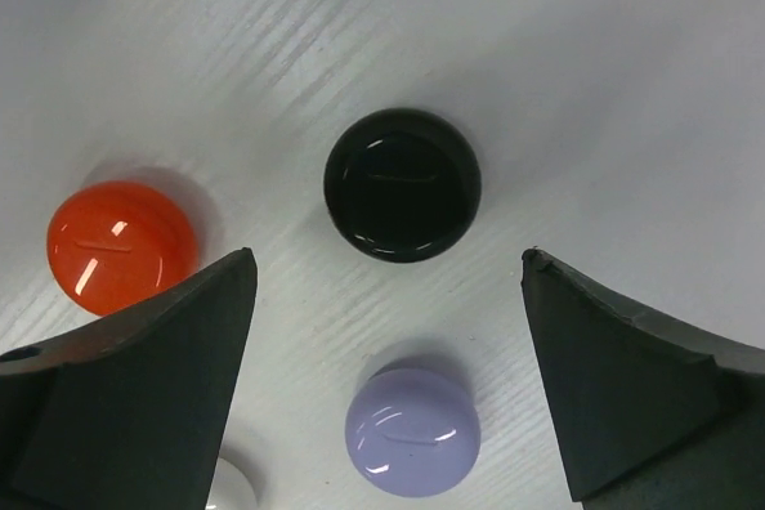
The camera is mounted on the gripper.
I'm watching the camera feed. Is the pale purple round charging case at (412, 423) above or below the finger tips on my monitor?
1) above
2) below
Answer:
2)
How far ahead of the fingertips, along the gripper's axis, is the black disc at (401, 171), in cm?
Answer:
2.1 cm
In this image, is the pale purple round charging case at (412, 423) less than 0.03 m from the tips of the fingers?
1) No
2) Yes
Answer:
1)
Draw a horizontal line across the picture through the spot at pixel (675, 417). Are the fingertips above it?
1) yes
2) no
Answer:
1)
